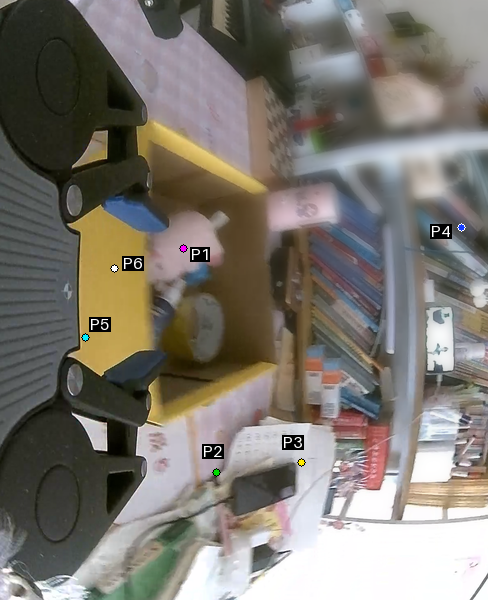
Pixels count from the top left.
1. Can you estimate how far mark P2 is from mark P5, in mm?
About 334 millimetres.
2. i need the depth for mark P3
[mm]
About 547 millimetres.
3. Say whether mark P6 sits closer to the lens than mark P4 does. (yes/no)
Yes.
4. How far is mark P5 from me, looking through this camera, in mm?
About 243 millimetres.
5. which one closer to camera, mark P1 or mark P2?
Mark P1.
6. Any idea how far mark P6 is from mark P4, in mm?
About 724 millimetres.
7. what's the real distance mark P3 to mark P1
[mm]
About 483 millimetres.
